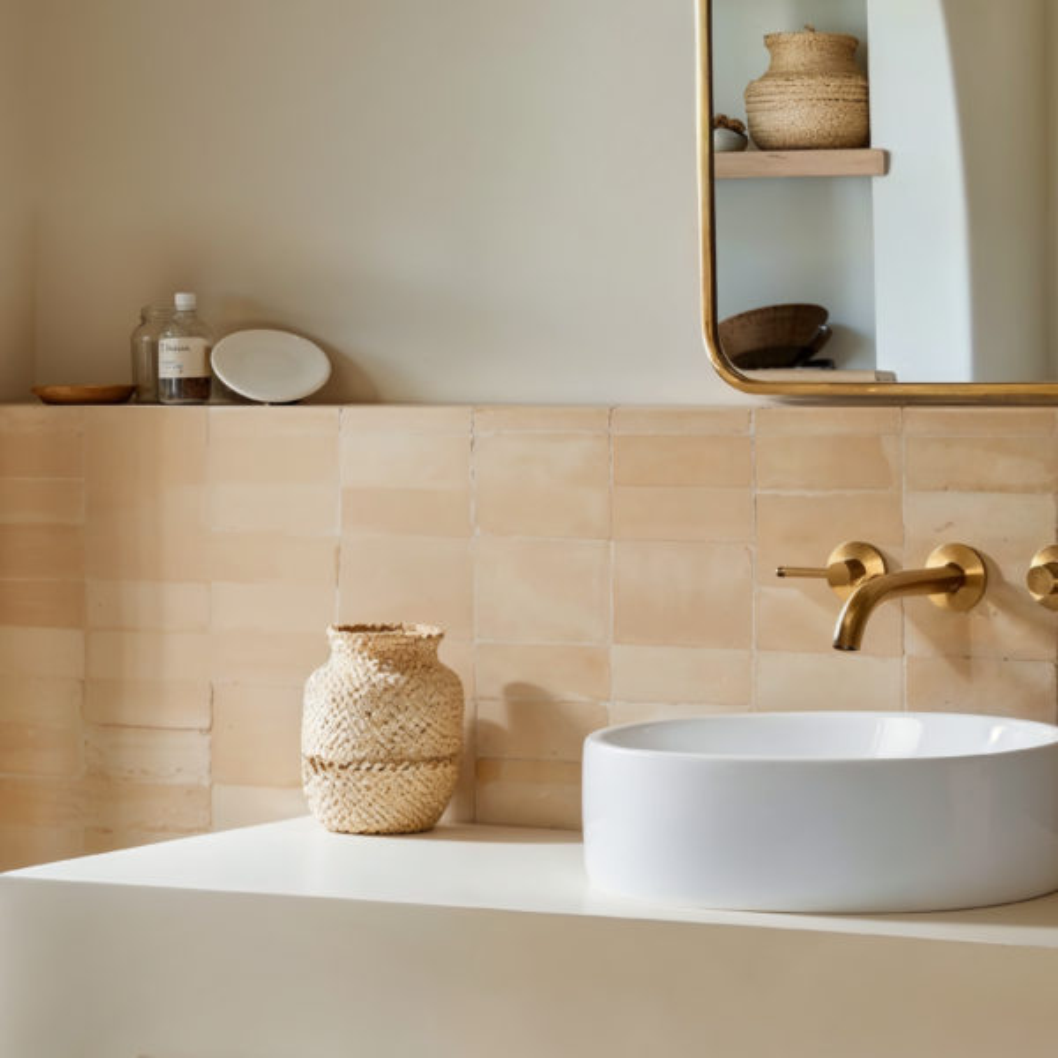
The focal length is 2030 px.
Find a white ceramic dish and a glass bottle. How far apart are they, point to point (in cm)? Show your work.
White ceramic dish: pixel (270, 365), depth ≈ 198.1 cm
Glass bottle: pixel (186, 357), depth ≈ 197.5 cm
Difference in the image plane ≈ 8.2 cm
Depth difference = 198.1 - 197.5 = 0.6 cm
Total distance = √(difference in the image plane² + depth difference²) = √(8.2² + 0.6²) = 8.2 cm
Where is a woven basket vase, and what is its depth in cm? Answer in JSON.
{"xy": [381, 730], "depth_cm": 181.0}
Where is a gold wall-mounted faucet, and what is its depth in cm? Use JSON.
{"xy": [882, 586], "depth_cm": 172.0}
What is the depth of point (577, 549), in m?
1.89
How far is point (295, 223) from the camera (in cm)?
200.5
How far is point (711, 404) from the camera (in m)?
1.90
